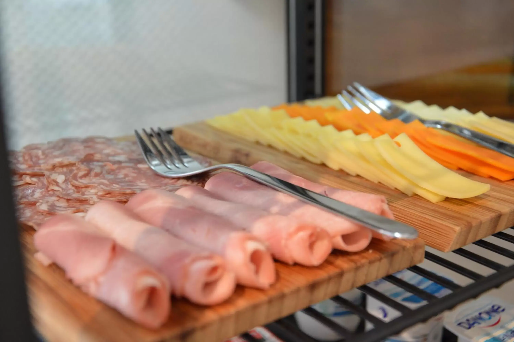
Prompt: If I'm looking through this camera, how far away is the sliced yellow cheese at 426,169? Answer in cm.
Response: Depth: 47.1 cm.

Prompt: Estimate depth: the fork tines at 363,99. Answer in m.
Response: It's 0.649 m away.

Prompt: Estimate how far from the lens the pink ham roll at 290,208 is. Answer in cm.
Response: I'd estimate 40.5 cm.

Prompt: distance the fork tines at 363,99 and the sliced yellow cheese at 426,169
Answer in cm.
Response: About 18.9 cm, straight-line.

